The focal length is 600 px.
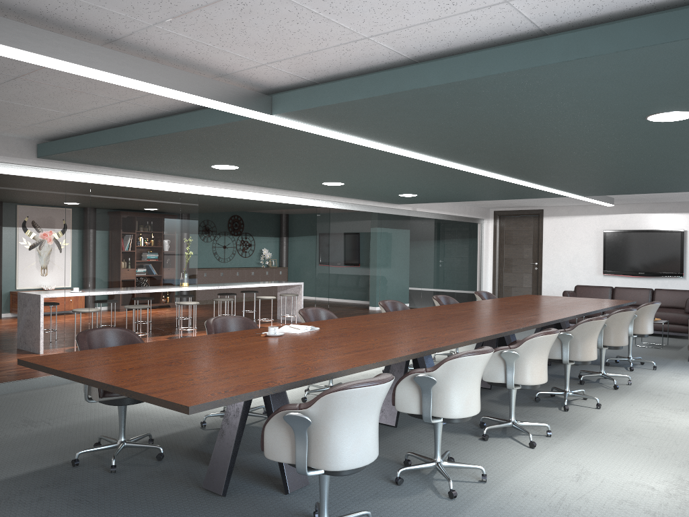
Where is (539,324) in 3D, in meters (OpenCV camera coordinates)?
(1.57, 0.53, 4.80)

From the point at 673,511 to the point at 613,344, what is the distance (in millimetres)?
2895

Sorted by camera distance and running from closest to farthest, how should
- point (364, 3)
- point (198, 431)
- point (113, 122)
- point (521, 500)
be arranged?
point (364, 3), point (521, 500), point (198, 431), point (113, 122)

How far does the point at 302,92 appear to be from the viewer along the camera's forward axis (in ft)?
10.7

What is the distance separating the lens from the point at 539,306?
20.9 ft

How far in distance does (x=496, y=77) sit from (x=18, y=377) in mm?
4742

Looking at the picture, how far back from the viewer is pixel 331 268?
336 inches

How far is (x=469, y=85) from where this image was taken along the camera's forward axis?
2.73 metres

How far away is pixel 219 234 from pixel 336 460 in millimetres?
12474

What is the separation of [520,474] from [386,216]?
6478 mm

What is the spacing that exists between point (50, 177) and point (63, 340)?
1500mm

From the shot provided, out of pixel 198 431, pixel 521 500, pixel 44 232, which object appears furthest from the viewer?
pixel 44 232

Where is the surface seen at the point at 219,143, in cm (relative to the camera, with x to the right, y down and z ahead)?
(-90, -83, 431)

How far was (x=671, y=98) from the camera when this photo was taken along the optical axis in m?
2.90

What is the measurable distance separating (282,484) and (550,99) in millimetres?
2438

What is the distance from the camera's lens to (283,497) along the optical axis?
3.06m

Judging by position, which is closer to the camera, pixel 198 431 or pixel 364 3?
pixel 364 3

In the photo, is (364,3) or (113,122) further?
(113,122)

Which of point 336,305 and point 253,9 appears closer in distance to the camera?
point 253,9

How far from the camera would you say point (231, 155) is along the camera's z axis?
489 centimetres

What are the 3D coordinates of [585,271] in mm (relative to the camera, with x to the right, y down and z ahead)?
(4527, 247, 11228)

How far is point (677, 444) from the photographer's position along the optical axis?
401 cm

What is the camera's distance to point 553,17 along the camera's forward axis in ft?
7.66
